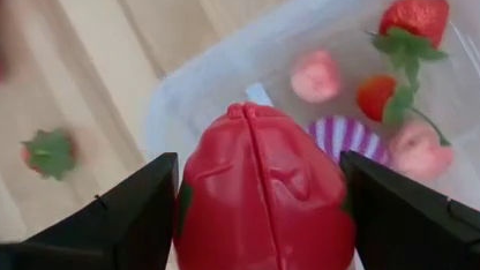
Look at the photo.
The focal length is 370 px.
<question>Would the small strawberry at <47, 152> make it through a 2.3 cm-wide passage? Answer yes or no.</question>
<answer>No</answer>
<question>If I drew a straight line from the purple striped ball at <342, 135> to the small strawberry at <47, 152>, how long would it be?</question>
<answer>The small strawberry at <47, 152> lies at a distance from the purple striped ball at <342, 135> of about 20 cm.</answer>
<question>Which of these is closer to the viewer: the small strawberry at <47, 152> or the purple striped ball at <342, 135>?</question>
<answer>Between the small strawberry at <47, 152> and the purple striped ball at <342, 135>, the one that comes first in depth is the purple striped ball.</answer>
